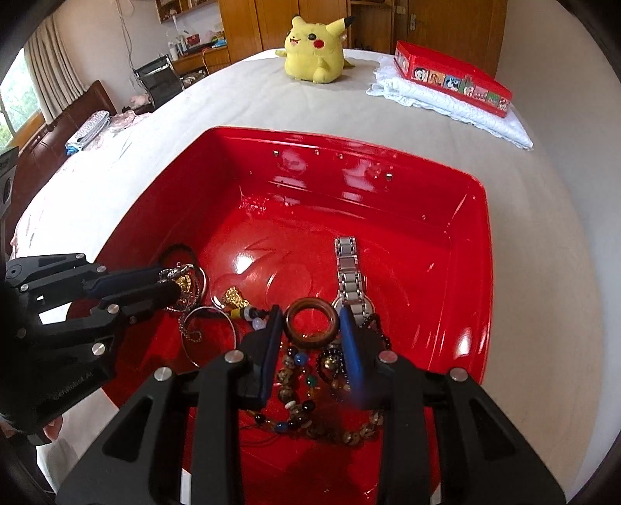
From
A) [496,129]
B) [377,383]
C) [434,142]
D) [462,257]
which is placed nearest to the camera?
[377,383]

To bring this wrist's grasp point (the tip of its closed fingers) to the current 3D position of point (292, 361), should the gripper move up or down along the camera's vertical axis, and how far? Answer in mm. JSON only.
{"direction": "down", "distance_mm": 31}

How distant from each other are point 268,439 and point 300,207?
0.629 ft

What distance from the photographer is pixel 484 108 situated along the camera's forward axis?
1.053ft

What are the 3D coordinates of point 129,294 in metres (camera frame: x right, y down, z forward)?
(-0.101, 0.022, 0.102)

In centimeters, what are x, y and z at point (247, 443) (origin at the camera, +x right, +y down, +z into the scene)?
(-4.3, 12.6, 11.7)

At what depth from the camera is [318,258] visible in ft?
0.616

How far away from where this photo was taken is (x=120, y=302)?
9.5 centimetres

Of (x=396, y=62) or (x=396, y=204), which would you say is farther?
(x=396, y=62)

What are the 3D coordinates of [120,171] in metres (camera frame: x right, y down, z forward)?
(-0.338, -0.146, 0.299)

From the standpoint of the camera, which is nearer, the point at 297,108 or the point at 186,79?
the point at 297,108

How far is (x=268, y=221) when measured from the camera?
21.1 cm

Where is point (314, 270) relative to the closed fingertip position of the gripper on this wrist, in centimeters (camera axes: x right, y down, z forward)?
(0.1, -2.5, 5.3)

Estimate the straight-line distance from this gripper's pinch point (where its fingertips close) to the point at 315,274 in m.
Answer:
0.056

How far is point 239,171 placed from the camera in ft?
0.763

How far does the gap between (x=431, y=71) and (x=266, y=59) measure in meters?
0.554

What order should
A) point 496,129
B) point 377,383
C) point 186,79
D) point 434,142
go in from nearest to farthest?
point 377,383 → point 434,142 → point 496,129 → point 186,79

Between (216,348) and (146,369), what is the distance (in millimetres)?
72

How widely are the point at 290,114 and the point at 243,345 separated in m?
0.342

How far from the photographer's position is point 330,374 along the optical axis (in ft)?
0.442

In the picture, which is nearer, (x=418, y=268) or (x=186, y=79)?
(x=418, y=268)

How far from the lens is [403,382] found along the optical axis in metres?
0.063

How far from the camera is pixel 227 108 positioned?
1.166 feet

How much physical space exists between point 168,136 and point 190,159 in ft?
0.784

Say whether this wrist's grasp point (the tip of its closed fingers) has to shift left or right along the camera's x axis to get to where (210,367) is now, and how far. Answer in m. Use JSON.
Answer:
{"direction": "left", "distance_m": 0.036}

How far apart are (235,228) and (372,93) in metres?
0.357

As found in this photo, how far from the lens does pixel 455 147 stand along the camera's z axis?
265 millimetres
